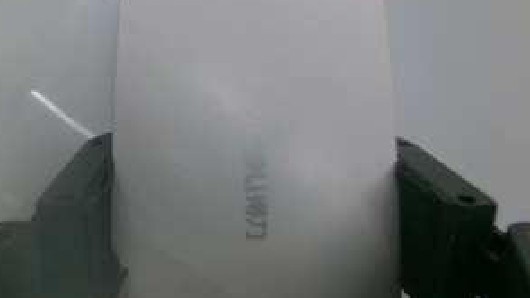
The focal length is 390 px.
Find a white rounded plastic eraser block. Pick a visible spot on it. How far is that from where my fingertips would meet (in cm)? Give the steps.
Where the fingertips would meet: at (240, 157), depth ≈ 11.2 cm
White rounded plastic eraser block: at (256, 219), depth ≈ 7.5 cm
Ahead = object depth − fingertip depth = 7.5 − 11.2 = -3.7 cm
Right of the fingertips ≈ 0.0 cm
Down from the fingertips ≈ 1.0 cm
Total distance = √(ahead² + right² + down²) = √((-3.7)² + 0.0² + 1.0²) = 3.8 cm
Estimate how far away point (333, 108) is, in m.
0.080
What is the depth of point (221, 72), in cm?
8.2
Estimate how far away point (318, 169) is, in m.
0.077
